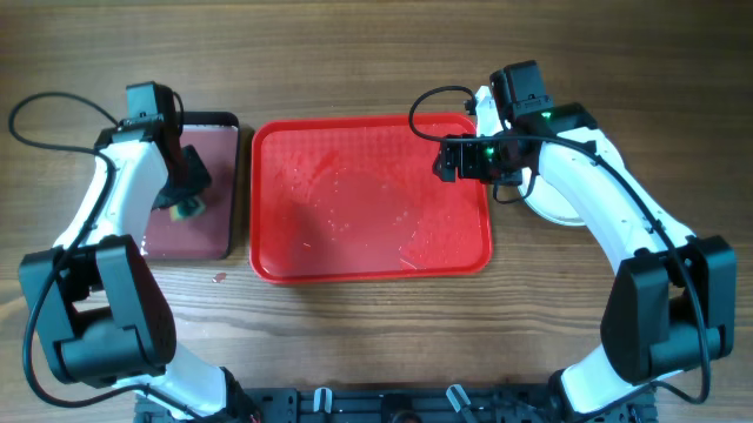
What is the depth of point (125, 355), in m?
0.460
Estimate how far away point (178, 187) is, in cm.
75.8
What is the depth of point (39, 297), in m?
0.443
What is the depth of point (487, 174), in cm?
76.0
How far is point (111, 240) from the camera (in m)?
0.455
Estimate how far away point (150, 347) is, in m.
0.460
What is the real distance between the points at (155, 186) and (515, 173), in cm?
48.4
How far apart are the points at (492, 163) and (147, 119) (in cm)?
45.4
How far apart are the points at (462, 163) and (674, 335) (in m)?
0.365
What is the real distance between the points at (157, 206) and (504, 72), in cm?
52.0
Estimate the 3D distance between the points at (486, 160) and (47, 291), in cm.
53.4
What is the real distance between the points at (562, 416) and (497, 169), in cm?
33.9
